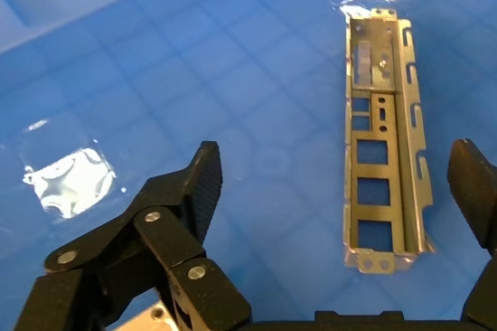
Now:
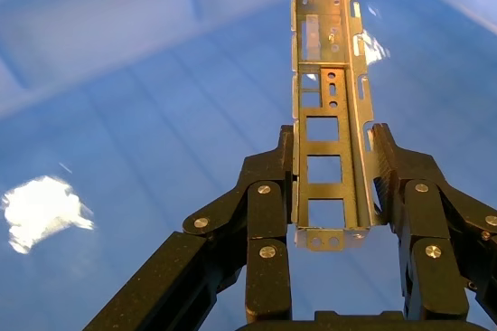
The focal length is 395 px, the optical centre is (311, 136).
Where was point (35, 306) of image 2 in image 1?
[47, 240]
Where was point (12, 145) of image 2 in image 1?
[17, 84]
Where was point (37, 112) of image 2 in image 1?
[41, 51]
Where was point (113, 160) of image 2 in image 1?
[121, 95]
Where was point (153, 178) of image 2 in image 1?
[163, 112]
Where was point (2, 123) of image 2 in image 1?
[6, 63]
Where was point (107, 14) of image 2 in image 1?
out of view
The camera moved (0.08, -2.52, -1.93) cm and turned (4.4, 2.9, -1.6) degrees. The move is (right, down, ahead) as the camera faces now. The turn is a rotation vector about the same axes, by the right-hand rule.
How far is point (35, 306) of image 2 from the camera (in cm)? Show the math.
Same point in image 1: (47, 240)
Lens distortion: small
Without the rotation = (47, 240) rotated by (-4.4, -2.9, 1.6) degrees = (7, 269)
Shift in y = 269 - 306 = -37 px
Pixels from centre = 269 - 136 = 133 px
Depth = (focal length × move down - pixels from centre × move ahead) / shift = (395 × (-2.52) - 133 × (-1.93)) / (-37) = (-995.4 - (-256.69)) / (-37) = -738.71 / (-37) = 20.0 cm
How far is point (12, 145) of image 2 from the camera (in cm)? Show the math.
Same point in image 1: (17, 84)
Lens distortion: small
Without the rotation = (17, 84) rotated by (-4.4, -2.9, 1.6) degrees = (-11, 104)
Shift in y = 104 - 145 = -41 px
Pixels from centre = 104 - 136 = -32 px
Depth = (focal length × move down - pixels from centre × move ahead) / shift = (395 × (-2.52) - (-32) × (-1.93)) / (-41) = (-995.4 - 61.76) / (-41) = -1057.16 / (-41) = 25.8 cm
